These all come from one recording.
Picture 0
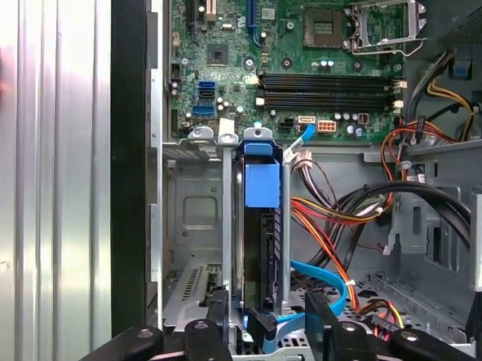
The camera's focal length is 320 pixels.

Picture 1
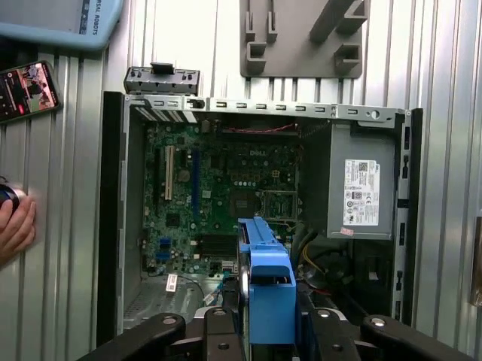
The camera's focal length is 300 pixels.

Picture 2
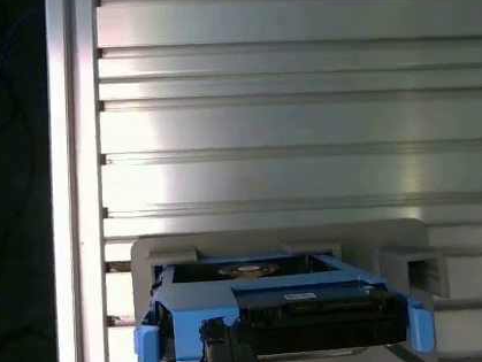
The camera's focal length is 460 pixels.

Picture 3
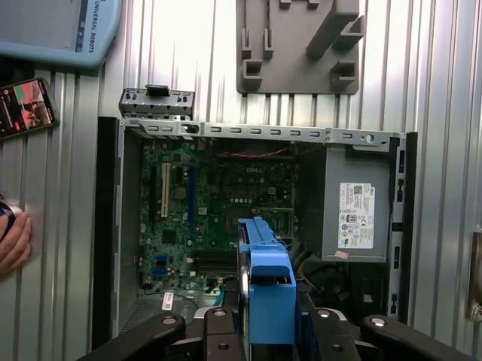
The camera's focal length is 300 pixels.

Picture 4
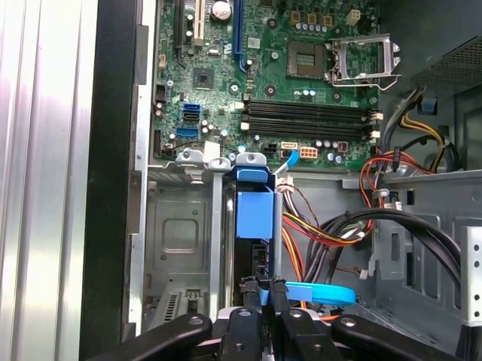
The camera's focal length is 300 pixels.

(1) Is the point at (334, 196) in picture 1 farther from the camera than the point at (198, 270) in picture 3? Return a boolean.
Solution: False
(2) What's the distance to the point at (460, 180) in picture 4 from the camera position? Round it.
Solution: 23 cm.
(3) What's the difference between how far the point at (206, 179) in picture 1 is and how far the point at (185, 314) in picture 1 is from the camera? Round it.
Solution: 10 cm.
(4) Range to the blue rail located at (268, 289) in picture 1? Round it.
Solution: 13 cm.
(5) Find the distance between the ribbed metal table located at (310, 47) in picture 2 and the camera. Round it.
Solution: 35 cm.
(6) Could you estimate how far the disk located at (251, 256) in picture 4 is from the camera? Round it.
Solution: 17 cm.
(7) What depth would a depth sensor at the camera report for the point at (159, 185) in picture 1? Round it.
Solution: 48 cm.
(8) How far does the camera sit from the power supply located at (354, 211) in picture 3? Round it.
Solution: 35 cm.
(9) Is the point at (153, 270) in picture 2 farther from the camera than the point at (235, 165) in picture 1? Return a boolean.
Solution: False
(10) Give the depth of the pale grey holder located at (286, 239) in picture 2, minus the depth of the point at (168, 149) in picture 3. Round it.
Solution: -14 cm.
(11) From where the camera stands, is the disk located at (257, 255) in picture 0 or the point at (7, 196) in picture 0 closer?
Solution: The disk located at (257, 255) in picture 0.
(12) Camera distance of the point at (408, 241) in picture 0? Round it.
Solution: 30 cm.
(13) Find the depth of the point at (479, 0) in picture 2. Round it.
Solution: 36 cm.
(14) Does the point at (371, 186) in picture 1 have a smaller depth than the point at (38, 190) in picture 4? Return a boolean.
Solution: False
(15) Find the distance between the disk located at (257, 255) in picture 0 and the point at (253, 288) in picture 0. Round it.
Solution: 2 cm.
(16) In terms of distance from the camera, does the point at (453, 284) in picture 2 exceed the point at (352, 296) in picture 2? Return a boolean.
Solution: True
